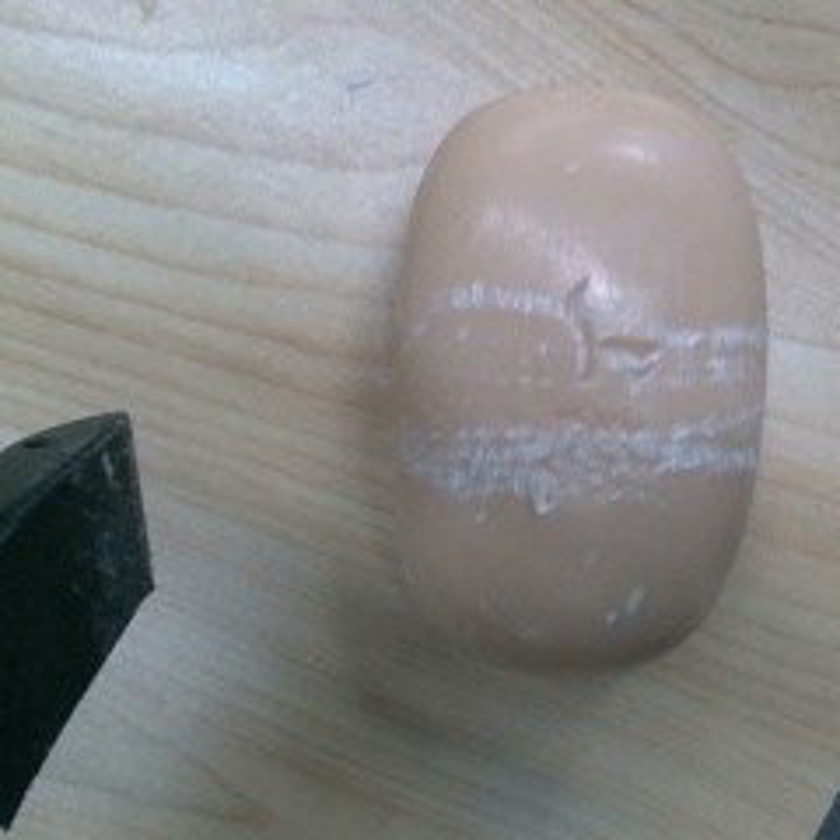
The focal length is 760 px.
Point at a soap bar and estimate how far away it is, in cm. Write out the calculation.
Position in the image: (579, 404)
Edges: (579, 89), (579, 666)
Size in the image = 666 - 89 = 577 px
Actual size ≈ 8.6 cm
Depth = focal length × actual size / size in the image = 760 × 8.6 / 577 = 11.3 cm
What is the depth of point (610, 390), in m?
0.11
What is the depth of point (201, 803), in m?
0.14
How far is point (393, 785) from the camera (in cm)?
13.8
